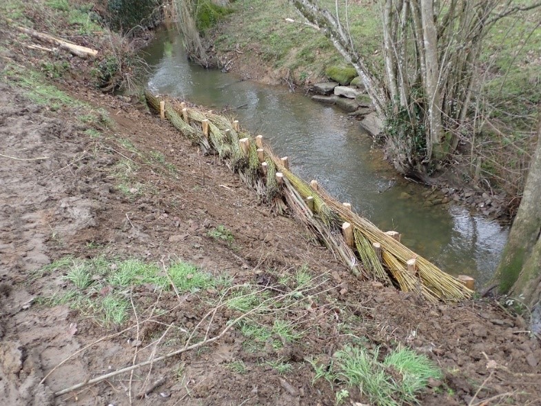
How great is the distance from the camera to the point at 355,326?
9.98 feet

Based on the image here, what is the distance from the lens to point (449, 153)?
6.57 m

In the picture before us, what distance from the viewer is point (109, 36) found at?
9.48 metres

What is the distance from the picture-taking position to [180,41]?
18.2 meters

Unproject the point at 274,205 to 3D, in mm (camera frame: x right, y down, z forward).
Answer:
(61, 41, 5566)

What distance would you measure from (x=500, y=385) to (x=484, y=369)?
200mm

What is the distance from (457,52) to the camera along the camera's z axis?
19.5 ft

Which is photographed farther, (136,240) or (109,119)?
(109,119)

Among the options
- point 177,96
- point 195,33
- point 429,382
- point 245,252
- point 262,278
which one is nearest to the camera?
point 429,382

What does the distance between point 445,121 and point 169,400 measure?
6282 millimetres

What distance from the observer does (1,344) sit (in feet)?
7.72

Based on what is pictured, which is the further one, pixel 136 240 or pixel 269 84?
pixel 269 84

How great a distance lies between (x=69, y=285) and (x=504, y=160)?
6.15m

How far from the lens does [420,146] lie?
690cm

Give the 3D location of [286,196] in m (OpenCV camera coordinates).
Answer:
(0.23, -0.09, 5.53)

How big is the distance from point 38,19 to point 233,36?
24.8ft

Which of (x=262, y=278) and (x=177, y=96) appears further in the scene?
(x=177, y=96)

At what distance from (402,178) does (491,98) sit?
6.55 feet

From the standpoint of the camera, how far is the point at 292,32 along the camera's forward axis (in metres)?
13.9

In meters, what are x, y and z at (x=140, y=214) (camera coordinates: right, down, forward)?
(-1.43, 0.13, 4.13)

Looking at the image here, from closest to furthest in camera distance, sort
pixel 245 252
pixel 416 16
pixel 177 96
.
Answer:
pixel 245 252 → pixel 416 16 → pixel 177 96

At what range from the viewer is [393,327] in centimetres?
313

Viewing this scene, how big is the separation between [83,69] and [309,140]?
550 centimetres
